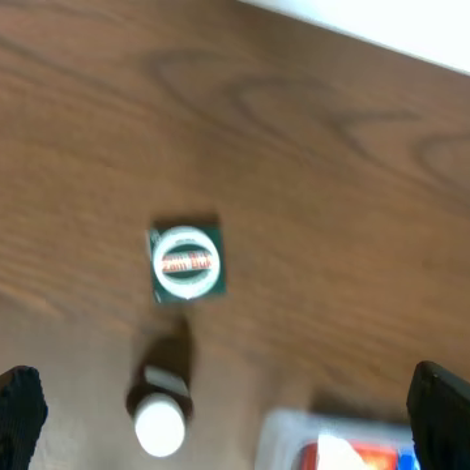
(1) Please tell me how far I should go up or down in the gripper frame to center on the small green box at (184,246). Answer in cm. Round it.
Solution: down: 10 centimeters
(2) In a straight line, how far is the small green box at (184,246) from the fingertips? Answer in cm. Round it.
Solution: roughly 28 centimeters
